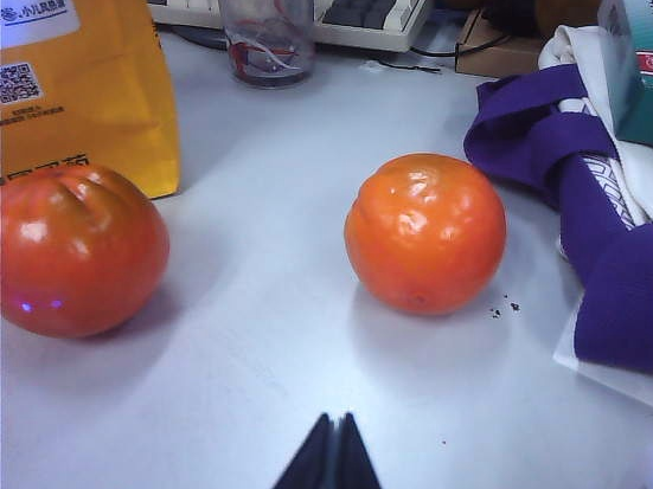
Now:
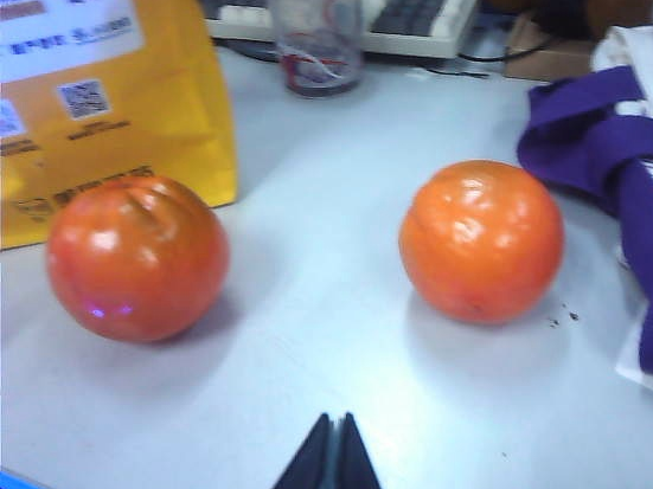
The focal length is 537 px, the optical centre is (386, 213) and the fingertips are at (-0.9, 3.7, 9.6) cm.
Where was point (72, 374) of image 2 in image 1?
out of view
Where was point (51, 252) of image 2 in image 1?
out of view
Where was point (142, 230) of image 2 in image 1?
[74, 221]
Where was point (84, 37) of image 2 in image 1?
[13, 17]
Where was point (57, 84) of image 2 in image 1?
out of view
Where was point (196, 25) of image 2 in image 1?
[137, 9]
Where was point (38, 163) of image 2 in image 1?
out of view
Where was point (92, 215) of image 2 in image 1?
[20, 205]
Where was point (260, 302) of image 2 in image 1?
[202, 296]
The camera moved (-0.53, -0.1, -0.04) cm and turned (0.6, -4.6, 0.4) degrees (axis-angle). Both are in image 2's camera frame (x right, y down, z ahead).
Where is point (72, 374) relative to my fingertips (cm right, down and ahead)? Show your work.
In image 1: out of view, so can't triangulate
Estimated depth ≈ 25.3 cm
Right of the camera ≈ -14.6 cm
Down from the camera ≈ 7.5 cm
Offset = (right, down, depth) - fingertips = (-14.6, 7.5, 25.3) - (-0.9, 3.7, 9.6) = (-13.7, 3.8, 15.7) cm
Between the fingers? no
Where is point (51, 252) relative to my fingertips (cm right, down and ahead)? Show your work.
In image 1: out of view, so can't triangulate
Estimated depth ≈ 23.3 cm
Right of the camera = (x - centre x) · depth / focal length = (51 - 386) · 23.3 / 537 = -14.5 cm
Down from the camera = (y - centre y) · depth / focal length = (252 - 213) · 23.3 / 537 = 1.7 cm
Offset = (right, down, depth) - fingertips = (-14.5, 1.7, 23.3) - (-0.9, 3.7, 9.6) = (-13.6, -2.0, 13.7) cm
Between the fingers? no
